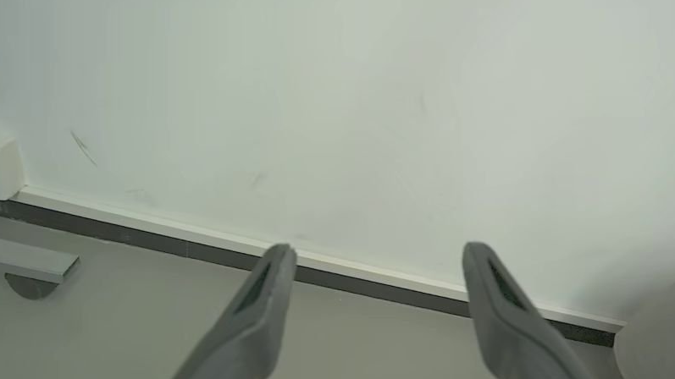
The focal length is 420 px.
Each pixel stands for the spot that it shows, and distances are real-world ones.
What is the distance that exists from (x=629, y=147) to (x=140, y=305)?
77.5cm

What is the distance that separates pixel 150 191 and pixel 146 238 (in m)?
0.10

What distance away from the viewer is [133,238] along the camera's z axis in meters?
0.73

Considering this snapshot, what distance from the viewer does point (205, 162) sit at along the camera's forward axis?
654mm

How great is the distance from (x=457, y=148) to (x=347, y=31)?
0.730ft

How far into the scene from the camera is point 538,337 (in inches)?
2.79

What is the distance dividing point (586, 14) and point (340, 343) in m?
0.58

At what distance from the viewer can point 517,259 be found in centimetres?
69.2

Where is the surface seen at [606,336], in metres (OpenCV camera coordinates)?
(0.537, 0.292, 0.759)

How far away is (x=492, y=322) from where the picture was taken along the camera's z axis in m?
0.08

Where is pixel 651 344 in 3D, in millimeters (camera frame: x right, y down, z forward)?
(462, 228, 550)

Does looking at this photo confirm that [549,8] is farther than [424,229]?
No

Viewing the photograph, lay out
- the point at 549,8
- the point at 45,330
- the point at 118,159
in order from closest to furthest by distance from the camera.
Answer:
the point at 549,8 → the point at 45,330 → the point at 118,159

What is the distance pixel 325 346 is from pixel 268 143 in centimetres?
33.4

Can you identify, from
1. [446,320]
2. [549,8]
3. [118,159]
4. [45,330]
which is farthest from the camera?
[446,320]

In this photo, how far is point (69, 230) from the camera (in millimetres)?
734

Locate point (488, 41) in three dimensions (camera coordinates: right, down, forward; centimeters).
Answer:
(19.0, -18.7, 52.1)

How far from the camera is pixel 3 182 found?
658 millimetres

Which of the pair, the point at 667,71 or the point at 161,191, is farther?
the point at 161,191

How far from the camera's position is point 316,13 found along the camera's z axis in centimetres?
52.9

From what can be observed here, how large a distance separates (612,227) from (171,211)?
2.403 ft

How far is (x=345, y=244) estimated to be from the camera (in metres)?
0.71
